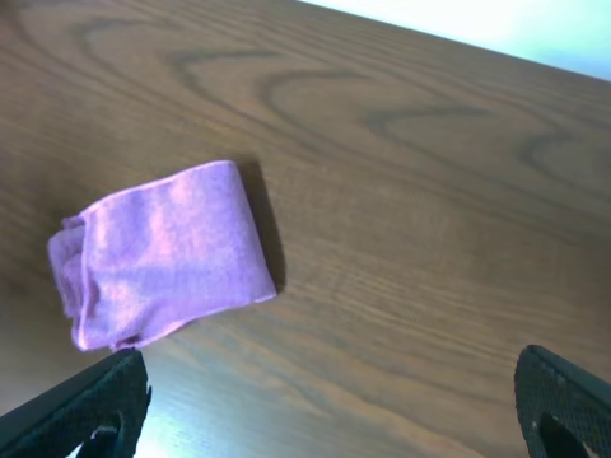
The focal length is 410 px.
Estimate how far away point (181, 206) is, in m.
0.333
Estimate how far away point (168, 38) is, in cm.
40.5
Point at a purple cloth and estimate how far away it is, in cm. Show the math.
Location: (157, 253)
Edges: (60, 291), (255, 228)
Apparent size = √((255 - 60)² + (291 - 228)²) = 205 px
Real size ≈ 16.6 cm
Depth = focal length × real size / apparent size = 410 × 16.6 / 205 = 33.2 cm
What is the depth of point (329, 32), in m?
0.399
